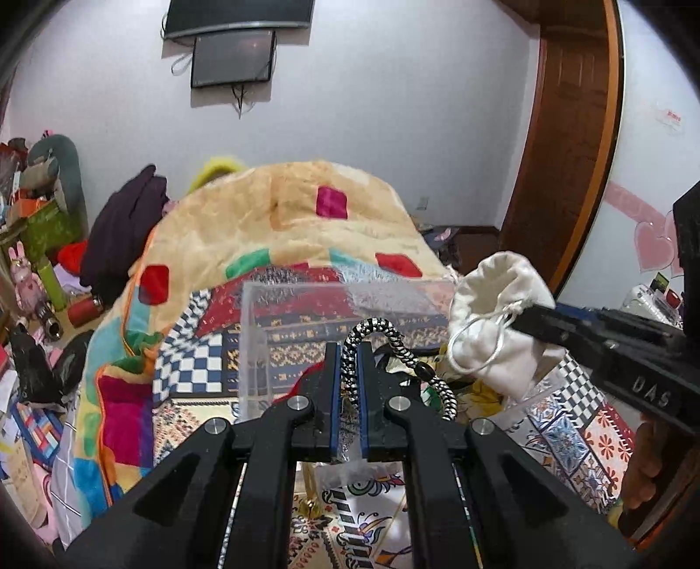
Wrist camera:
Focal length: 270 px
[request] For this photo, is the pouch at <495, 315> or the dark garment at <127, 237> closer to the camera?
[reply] The pouch
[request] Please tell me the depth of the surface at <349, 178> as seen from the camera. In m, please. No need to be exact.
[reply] 0.72 meters
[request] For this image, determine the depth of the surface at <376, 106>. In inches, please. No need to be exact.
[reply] 50 inches
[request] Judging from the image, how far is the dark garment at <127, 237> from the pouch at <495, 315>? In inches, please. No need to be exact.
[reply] 30 inches
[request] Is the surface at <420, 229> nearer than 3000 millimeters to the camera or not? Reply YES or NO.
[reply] YES
